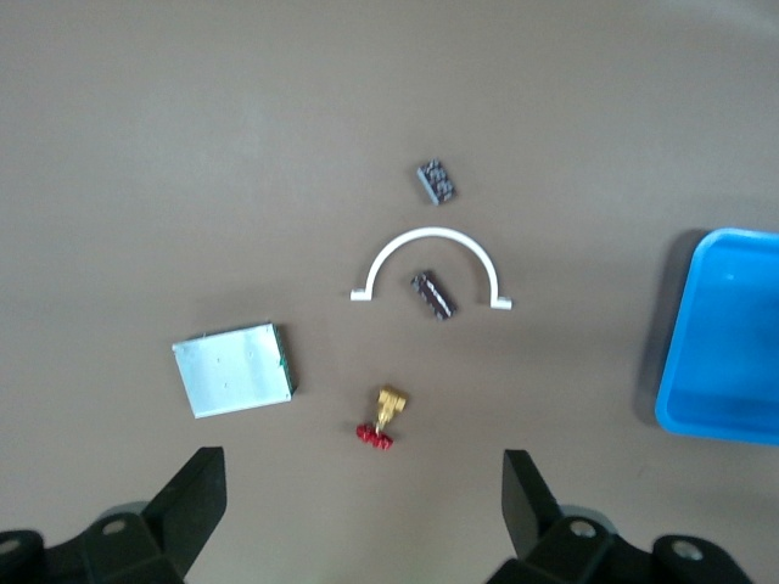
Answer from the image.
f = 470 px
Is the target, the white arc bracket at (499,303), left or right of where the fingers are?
Right.

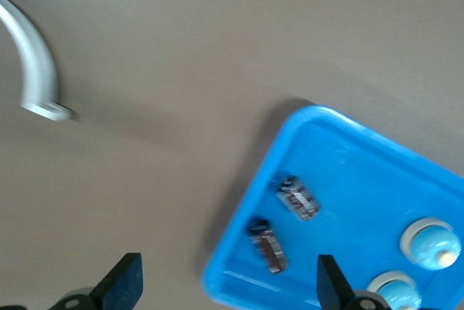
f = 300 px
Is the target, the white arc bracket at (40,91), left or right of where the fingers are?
Left.

